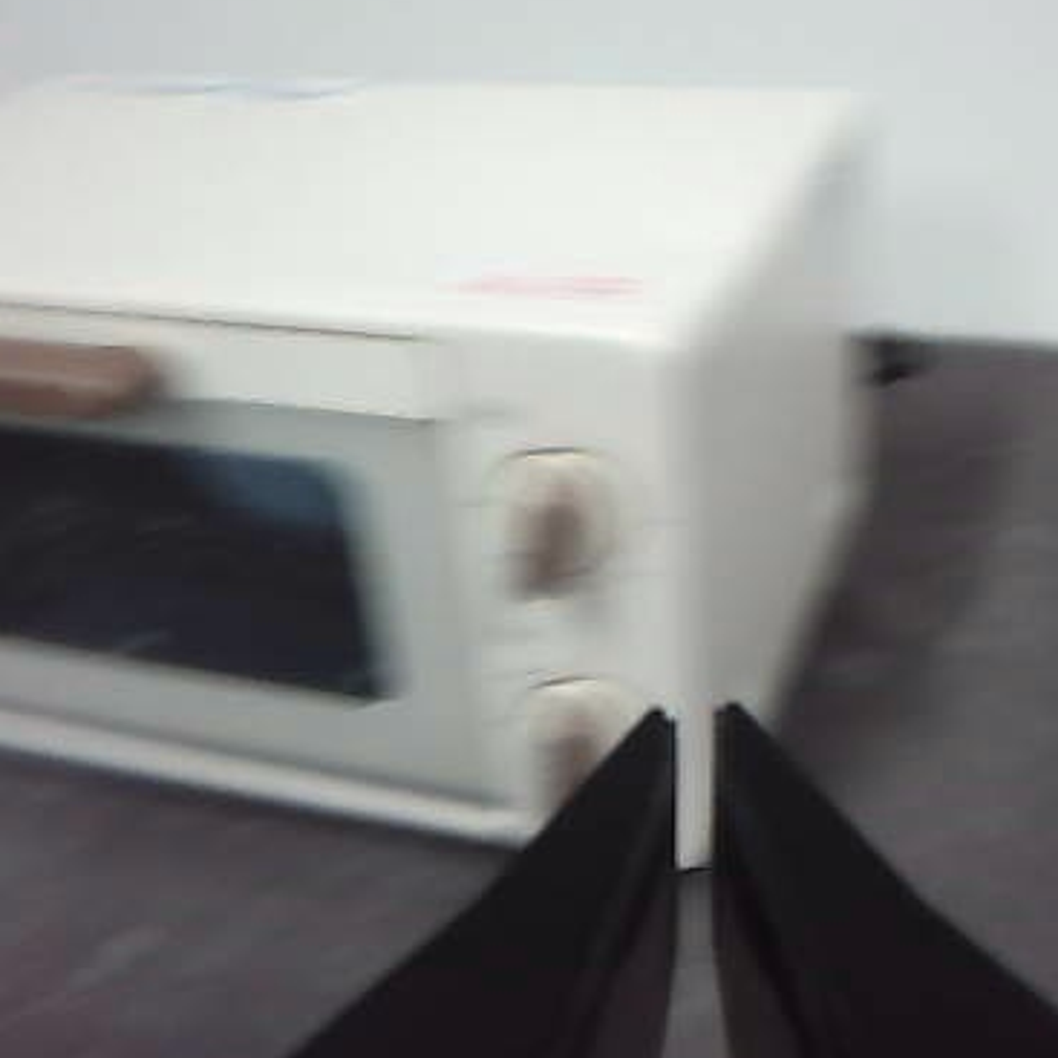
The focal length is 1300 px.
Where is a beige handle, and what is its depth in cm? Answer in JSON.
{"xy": [21, 379], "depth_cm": 34.5}
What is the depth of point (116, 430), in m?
0.39
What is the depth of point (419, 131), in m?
0.47
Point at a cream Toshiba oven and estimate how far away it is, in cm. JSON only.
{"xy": [324, 445], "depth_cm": 35.6}
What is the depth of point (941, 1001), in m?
0.07
